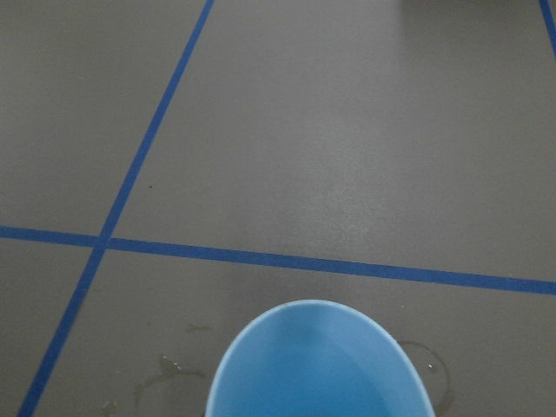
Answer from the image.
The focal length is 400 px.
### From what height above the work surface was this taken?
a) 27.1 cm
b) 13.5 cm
a

